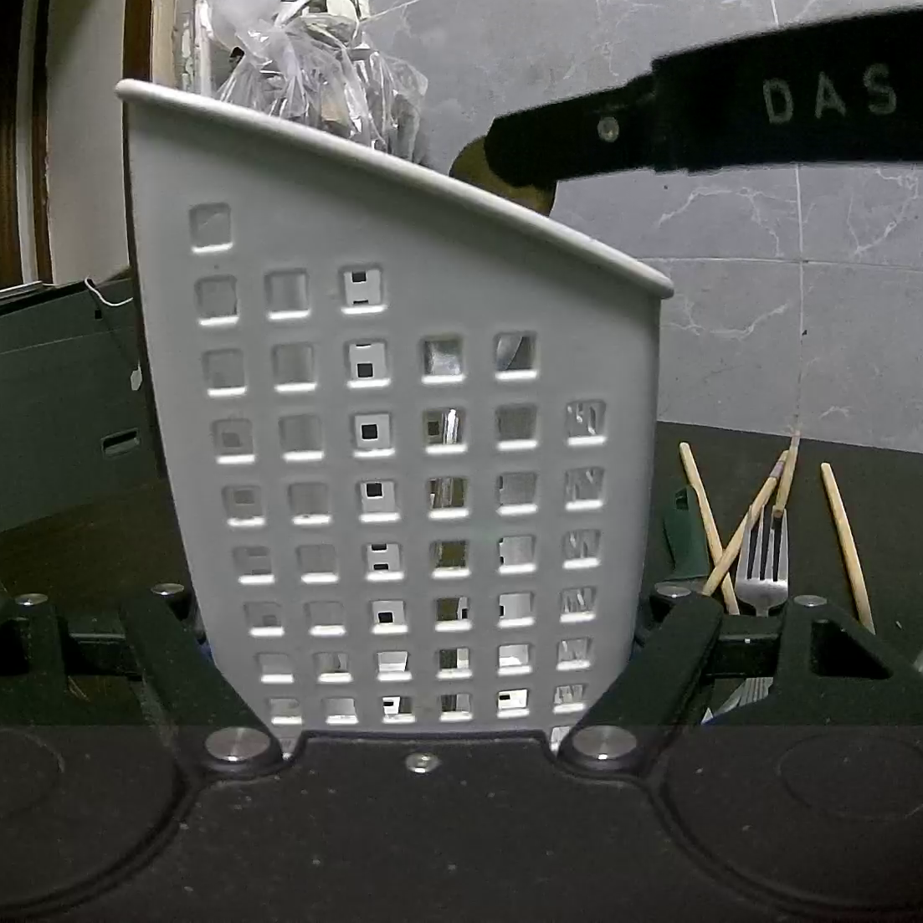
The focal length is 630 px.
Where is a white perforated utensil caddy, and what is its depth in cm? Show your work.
Location: (403, 376)
Edges: (157, 413), (655, 408)
Apparent size = √((655 − 157)² + (413 − 408)²) = 498 px
Physical size ≈ 7.3 cm
Distance from the camera = focal length × physical size ÷ apparent size = 630 × 7.3 ÷ 498 = 9.2 cm
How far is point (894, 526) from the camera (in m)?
0.278
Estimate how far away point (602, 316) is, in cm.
8.2
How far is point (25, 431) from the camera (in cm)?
88.1
